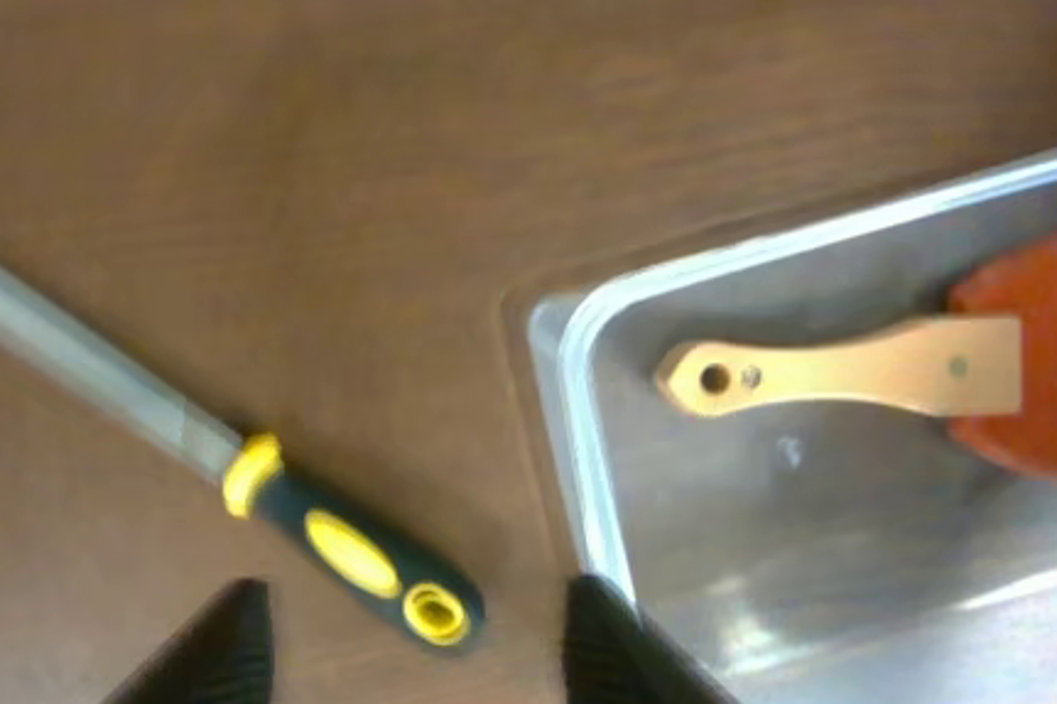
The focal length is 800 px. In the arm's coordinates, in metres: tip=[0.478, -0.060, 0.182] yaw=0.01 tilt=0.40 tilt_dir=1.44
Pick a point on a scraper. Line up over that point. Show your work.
Scraper: at (913, 366)
Spot straight below the gripper: (391, 397)
Offset right in the image ≈ 0.184 m
Offset up in the image ≈ 0.013 m
Image right, in the arm's axes = (cos(yaw), sin(yaw)) = (cos(0.01), sin(0.01)) = (1.000, 0.010)
Image up, in the arm's axes = (-sin(yaw), cos(yaw)) = (-0.010, 1.000)
Move = offset right × image right + offset up × image up = 0.184 × (1.000, 0.010) + 0.013 × (-0.010, 1.000) = (0.184, 0.015) m
Target = tip + move = (0.478, -0.060) + (0.184, 0.015) = (0.662, -0.045) m
Distance to move = √(0.184² + 0.015²) = 0.185 m
Lined up to begin with (within 0.02 m)? 0.185 ≥ 0.02, so no
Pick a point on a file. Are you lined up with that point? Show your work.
File: at (99, 366)
Spot straight below the gripper: (391, 397)
Offset right in the image ≈ -0.101 m
Offset up in the image ≈ 0.010 m
Image right, in the arm's axes = (cos(yaw), sin(yaw)) = (cos(0.01), sin(0.01)) = (1.000, 0.010)
Image up, in the arm's axes = (-sin(yaw), cos(yaw)) = (-0.010, 1.000)
Move = offset right × image right + offset up × image up = -0.101 × (1.000, 0.010) + 0.010 × (-0.010, 1.000) = (-0.101, 0.009) m
Target = tip + move = (0.478, -0.060) + (-0.101, 0.009) = (0.377, -0.051) m
Distance to move = √((-0.101)² + 0.009²) = 0.101 m
Lined up (within 0.02 m)? 0.101 ≥ 0.02, so no
